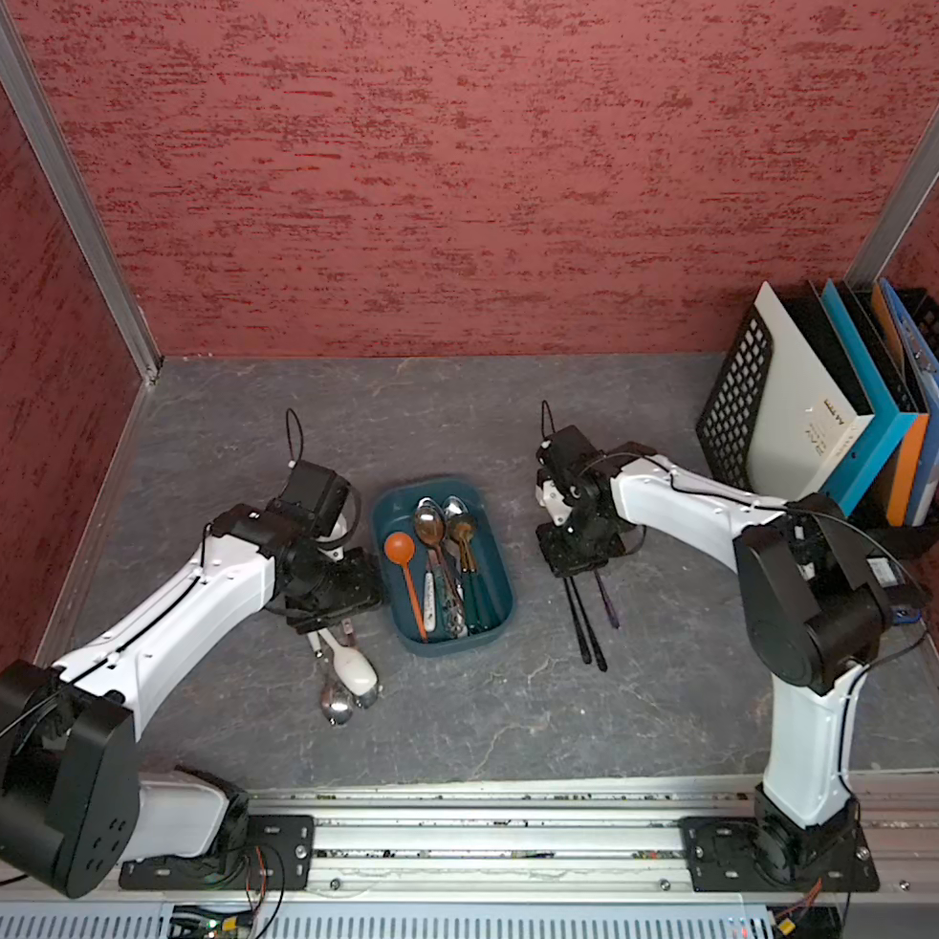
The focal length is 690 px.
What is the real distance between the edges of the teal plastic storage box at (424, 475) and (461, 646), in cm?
23.8
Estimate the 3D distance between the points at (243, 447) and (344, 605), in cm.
45.3
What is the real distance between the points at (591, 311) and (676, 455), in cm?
28.3
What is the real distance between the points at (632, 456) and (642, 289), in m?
0.512
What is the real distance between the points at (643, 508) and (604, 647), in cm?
31.1
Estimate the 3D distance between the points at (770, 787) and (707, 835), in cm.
14.8
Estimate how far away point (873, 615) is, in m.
0.538
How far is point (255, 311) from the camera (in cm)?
118.7
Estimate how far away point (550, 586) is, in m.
0.958
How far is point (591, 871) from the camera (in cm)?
74.7
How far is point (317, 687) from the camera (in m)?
0.871
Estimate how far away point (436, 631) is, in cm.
90.9
